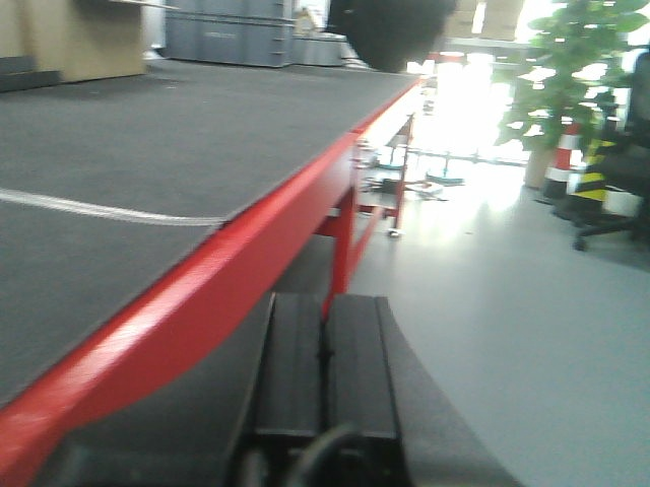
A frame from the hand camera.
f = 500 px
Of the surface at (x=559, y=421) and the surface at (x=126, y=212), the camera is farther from the surface at (x=559, y=421).
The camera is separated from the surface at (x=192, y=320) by 0.388 m.
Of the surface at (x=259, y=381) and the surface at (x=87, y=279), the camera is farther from the surface at (x=87, y=279).
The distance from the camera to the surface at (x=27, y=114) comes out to 1.017 m.
